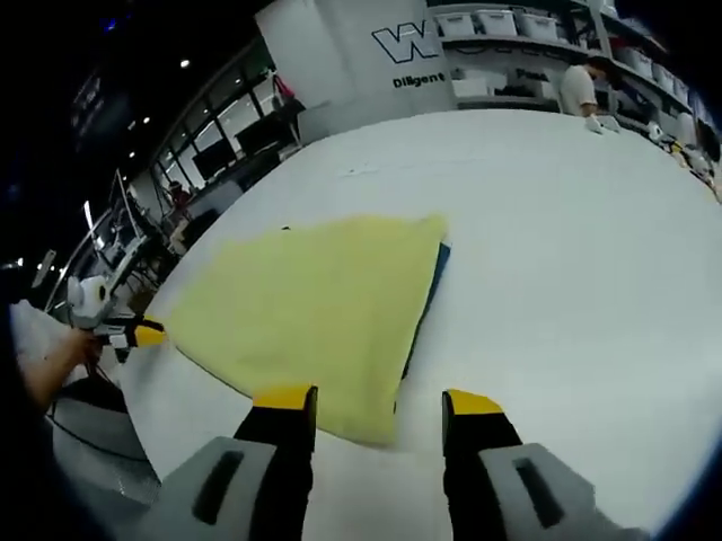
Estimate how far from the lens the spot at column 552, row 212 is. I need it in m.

0.202 m or so.

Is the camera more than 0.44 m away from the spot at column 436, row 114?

Yes.

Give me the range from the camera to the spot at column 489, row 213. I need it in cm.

23.1 cm.

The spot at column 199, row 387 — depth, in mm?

The depth is 188 mm.

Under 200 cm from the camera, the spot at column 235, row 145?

No.

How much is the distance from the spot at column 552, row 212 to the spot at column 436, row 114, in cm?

77.1 cm

